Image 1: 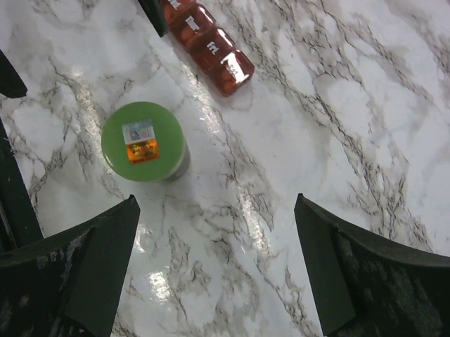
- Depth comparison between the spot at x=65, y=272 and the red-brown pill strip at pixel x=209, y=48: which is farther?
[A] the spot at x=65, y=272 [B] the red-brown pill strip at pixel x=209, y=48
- [B]
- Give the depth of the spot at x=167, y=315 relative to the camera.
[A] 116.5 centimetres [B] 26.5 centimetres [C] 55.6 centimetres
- [B]
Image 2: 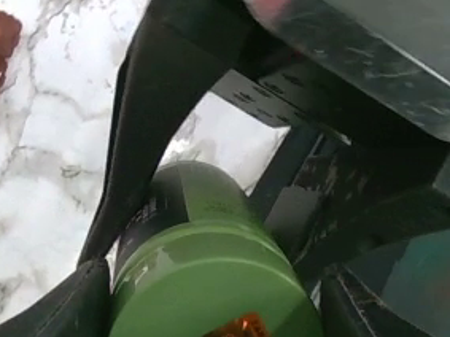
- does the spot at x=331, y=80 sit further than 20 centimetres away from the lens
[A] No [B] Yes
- [A]
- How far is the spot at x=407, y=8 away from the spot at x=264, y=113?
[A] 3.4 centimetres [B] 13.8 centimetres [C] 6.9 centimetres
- [B]
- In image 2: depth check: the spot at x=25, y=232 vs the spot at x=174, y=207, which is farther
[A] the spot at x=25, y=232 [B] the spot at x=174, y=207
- [A]
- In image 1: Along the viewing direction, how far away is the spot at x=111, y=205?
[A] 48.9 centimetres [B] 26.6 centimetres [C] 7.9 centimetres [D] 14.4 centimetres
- [B]
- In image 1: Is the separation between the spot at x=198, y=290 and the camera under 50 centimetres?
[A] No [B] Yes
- [B]
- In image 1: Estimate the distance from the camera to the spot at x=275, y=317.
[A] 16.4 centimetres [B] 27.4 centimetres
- [B]
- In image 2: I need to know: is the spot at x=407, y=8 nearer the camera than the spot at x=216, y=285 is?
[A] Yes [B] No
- [A]
